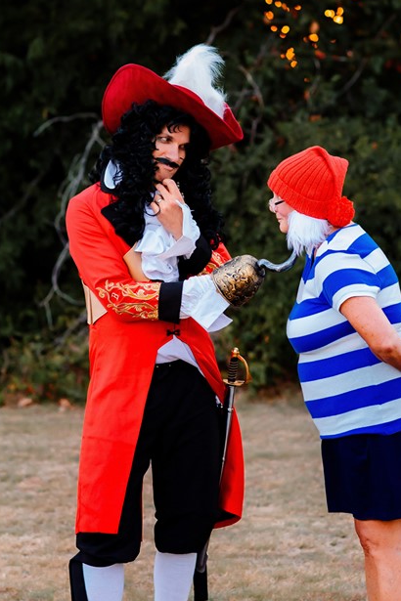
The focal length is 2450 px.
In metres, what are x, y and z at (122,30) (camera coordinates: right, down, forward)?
(-0.62, -2.15, 19.55)

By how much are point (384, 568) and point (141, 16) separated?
13356 mm

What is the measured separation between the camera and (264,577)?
9746 millimetres

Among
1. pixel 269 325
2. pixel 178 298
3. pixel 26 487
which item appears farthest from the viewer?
pixel 269 325

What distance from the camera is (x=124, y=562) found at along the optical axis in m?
6.98

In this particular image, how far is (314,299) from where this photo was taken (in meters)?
6.71

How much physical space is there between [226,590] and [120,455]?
2643mm

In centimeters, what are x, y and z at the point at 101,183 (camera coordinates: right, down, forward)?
(-29, -34, 720)

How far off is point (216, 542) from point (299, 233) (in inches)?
174

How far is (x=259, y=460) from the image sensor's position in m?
14.5

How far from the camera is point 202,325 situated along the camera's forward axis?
22.7 ft

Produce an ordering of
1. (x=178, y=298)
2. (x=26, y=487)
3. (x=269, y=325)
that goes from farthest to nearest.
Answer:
(x=269, y=325)
(x=26, y=487)
(x=178, y=298)

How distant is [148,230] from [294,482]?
21.1 feet

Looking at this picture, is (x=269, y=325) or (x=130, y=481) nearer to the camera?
(x=130, y=481)

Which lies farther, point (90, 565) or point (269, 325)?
point (269, 325)

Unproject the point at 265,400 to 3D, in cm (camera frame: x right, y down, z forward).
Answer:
(51, 78, 1917)

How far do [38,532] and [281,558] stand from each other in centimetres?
145

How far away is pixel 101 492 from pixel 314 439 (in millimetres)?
8970

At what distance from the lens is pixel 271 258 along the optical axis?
18464 millimetres

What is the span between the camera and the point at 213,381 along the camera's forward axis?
7243 millimetres

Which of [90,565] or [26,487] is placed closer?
[90,565]

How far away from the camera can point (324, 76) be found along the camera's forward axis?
20.1m

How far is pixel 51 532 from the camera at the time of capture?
11.3m
